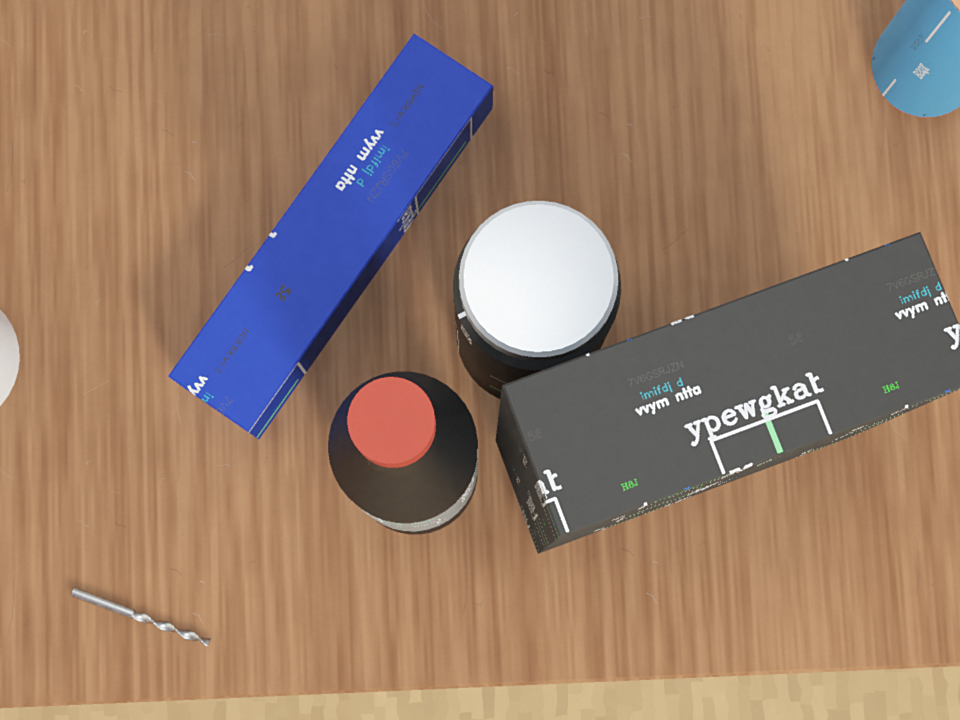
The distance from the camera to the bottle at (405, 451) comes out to 56.8 cm.
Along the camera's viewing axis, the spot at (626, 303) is 81.0 cm out.
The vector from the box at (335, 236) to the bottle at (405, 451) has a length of 23.0 cm.
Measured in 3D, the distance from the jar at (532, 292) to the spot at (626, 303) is 15.7 cm.
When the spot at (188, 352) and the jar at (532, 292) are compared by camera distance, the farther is the spot at (188, 352).
